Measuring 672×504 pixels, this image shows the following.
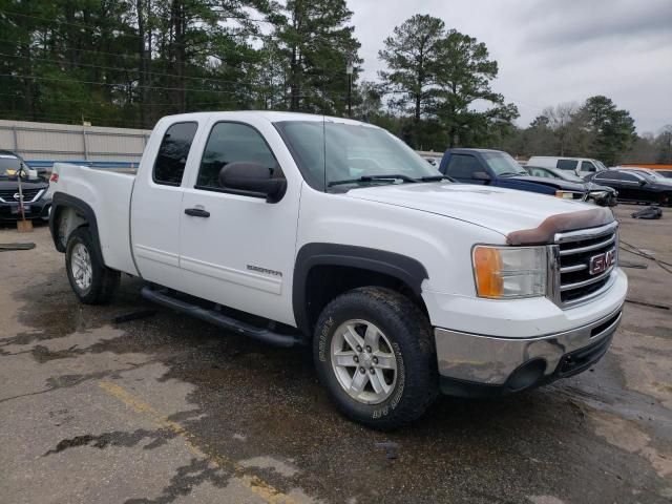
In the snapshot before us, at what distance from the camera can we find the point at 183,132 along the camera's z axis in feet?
15.0

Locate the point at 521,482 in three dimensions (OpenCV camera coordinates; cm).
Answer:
(96, 119, 281)

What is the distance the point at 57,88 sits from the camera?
38531 millimetres

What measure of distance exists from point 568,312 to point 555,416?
103 centimetres

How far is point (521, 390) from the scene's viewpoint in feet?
9.34

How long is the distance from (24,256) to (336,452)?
24.0 feet

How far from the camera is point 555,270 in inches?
111

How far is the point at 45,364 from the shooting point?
166 inches

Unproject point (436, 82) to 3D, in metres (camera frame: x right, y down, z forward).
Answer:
(9.98, -16.88, 54.16)

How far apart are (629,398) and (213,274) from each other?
3.16 m

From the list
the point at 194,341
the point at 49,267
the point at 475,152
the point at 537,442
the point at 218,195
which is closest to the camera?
the point at 537,442

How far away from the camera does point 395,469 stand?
9.43 ft

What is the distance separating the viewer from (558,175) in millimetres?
19641

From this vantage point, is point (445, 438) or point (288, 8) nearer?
point (445, 438)

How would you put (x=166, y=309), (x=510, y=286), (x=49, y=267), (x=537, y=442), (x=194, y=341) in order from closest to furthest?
(x=510, y=286) < (x=537, y=442) < (x=194, y=341) < (x=166, y=309) < (x=49, y=267)

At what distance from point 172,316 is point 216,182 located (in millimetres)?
1995

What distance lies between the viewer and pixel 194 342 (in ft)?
15.7

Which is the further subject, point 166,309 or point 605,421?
point 166,309

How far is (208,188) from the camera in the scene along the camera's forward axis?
4160mm

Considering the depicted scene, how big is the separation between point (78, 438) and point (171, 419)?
1.72 feet

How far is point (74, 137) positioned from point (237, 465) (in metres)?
31.5

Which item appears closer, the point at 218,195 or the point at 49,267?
the point at 218,195

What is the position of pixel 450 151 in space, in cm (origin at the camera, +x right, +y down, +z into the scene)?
(244, -213, 1153)
